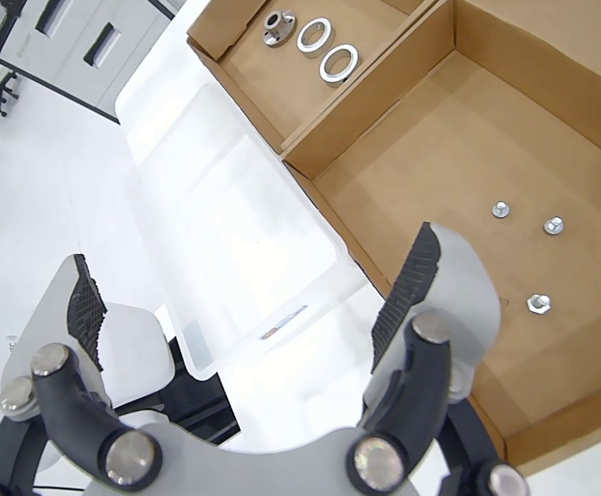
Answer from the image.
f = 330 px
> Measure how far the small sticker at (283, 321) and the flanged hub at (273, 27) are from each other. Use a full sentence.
Between the small sticker at (283, 321) and the flanged hub at (273, 27), the distance is 42.0 cm.
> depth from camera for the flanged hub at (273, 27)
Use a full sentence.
The flanged hub at (273, 27) appears at a camera distance of 46.4 cm.
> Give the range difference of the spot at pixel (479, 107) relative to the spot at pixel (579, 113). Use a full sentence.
Subtracting the depth of the spot at pixel (579, 113) from that of the spot at pixel (479, 107) gives 5.9 cm.
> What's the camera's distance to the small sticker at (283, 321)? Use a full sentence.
The camera is separated from the small sticker at (283, 321) by 32.8 cm.
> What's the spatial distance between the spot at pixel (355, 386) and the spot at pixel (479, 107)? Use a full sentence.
The distance of the spot at pixel (355, 386) from the spot at pixel (479, 107) is about 29.7 cm.
